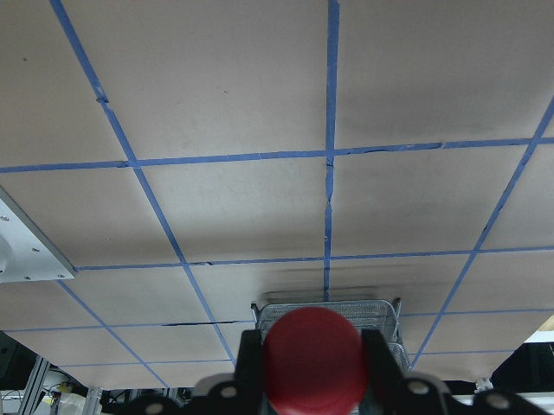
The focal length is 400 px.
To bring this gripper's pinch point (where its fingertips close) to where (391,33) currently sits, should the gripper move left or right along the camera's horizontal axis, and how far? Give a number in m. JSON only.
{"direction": "right", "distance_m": 0.090}

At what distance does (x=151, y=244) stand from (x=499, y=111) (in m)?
0.511

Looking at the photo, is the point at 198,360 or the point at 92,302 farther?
the point at 198,360

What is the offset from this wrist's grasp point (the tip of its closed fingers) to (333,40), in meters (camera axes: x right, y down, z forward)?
(0.038, -0.215, 0.213)

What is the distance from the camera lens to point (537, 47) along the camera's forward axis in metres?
0.378

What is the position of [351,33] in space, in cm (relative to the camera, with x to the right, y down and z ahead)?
(6.6, -16.1, 36.8)

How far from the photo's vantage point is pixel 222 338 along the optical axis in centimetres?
93.5

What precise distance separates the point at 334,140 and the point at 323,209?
0.420ft

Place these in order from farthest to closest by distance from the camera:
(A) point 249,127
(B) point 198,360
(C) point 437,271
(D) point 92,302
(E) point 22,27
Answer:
1. (B) point 198,360
2. (D) point 92,302
3. (C) point 437,271
4. (A) point 249,127
5. (E) point 22,27

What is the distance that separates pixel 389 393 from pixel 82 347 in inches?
40.95

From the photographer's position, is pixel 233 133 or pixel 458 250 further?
pixel 458 250

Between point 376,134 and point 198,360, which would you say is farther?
point 198,360

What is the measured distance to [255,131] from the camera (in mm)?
458

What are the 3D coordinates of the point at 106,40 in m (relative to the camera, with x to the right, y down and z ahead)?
(-0.161, -0.157, 0.372)

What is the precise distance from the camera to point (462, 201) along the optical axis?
555 mm

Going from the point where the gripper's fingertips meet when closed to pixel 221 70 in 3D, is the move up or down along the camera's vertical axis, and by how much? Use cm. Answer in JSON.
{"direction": "up", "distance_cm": 19.5}

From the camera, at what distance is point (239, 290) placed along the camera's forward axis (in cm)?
75.4

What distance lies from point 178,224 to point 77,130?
0.195 m

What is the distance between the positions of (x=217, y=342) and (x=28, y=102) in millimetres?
693

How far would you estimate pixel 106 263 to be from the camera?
0.677m

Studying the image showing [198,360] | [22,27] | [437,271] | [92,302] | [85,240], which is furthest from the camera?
[198,360]

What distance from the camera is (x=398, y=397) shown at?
0.109 meters

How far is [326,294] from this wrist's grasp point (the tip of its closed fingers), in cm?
62.1

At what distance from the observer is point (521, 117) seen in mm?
442

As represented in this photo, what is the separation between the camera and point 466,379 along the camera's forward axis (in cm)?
118.8

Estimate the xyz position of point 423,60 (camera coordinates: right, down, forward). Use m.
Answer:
(0.140, -0.144, 0.390)

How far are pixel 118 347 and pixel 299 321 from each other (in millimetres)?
974
